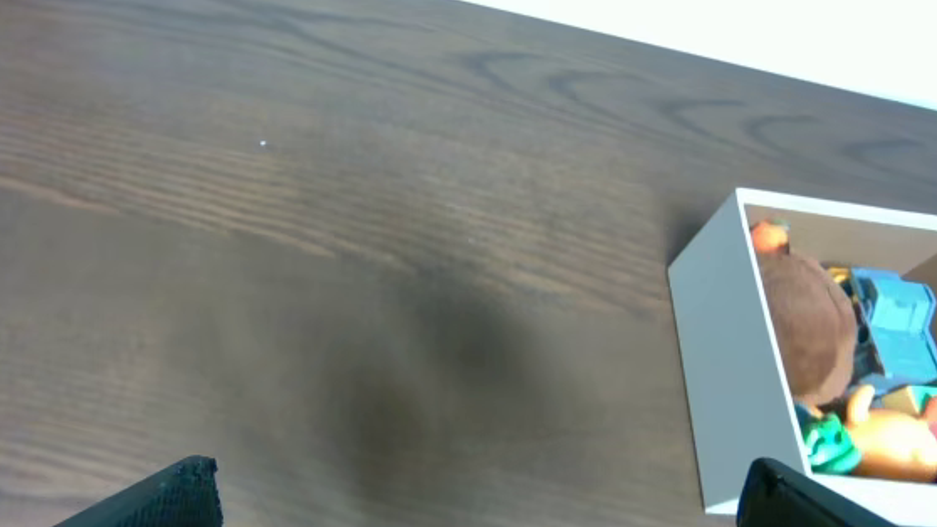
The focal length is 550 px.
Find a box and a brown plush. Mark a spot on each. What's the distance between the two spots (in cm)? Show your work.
Box: pixel (936, 249), depth ~ 38.7 cm
Brown plush: pixel (813, 318), depth ~ 32.0 cm
Gap in the image plane ~ 13.9 cm
Depth gap = 38.7 - 32.0 = 6.7 cm
Total distance = sqrt(gap in the image plane**2 + depth gap**2) = sqrt(13.9**2 + 6.7**2) = 15.4 cm
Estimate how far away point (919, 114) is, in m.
0.60
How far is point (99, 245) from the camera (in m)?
0.38
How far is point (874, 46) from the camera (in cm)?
55.5
